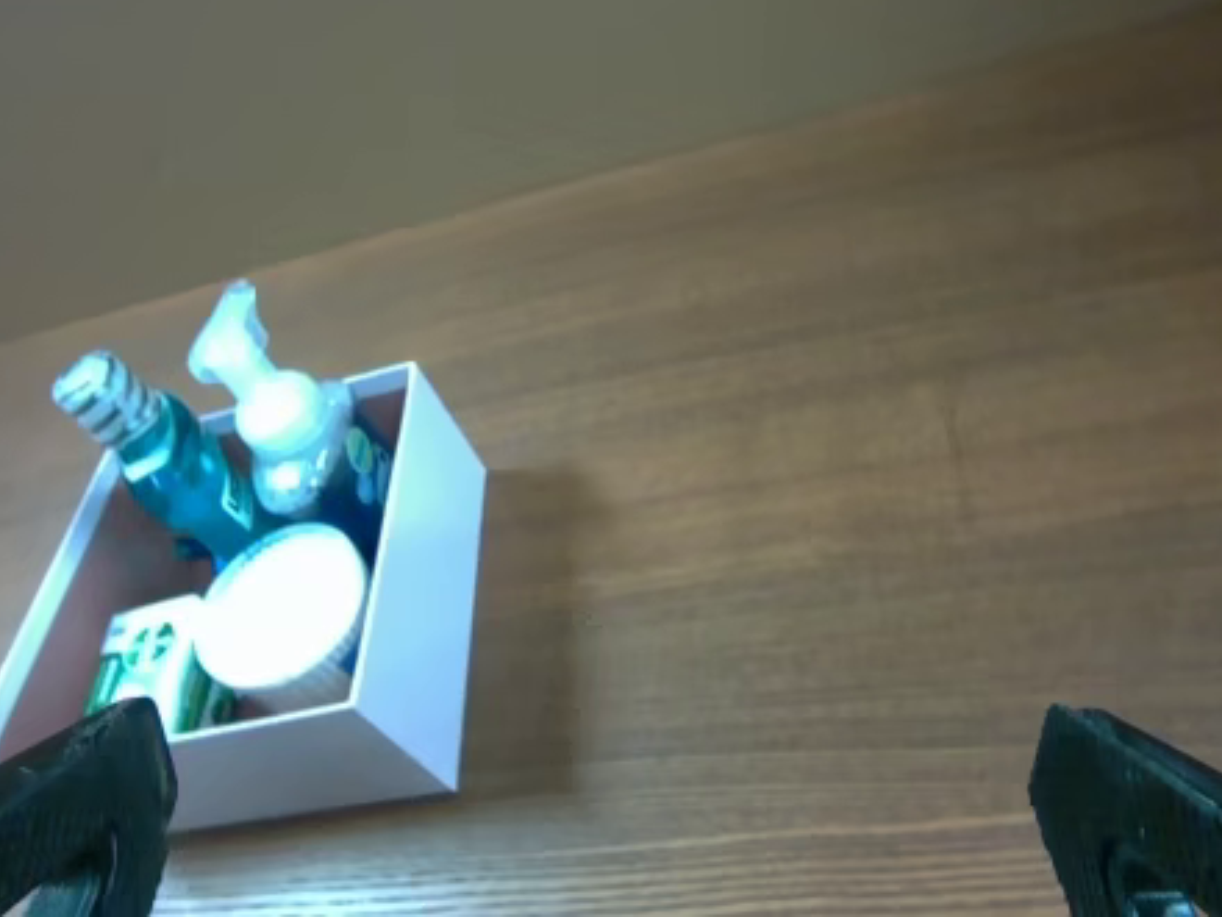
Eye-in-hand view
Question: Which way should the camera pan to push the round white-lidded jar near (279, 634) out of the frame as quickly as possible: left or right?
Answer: right

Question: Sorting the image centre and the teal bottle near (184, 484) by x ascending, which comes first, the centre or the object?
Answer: the object

